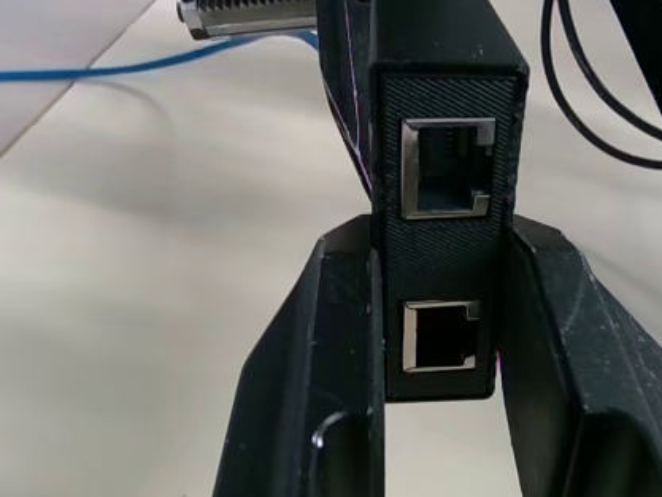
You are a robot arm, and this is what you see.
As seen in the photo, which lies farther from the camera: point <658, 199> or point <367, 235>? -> The farther one is point <658, 199>.
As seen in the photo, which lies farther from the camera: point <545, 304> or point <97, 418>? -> The farther one is point <97, 418>.
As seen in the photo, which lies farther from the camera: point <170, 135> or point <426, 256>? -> The farther one is point <170, 135>.
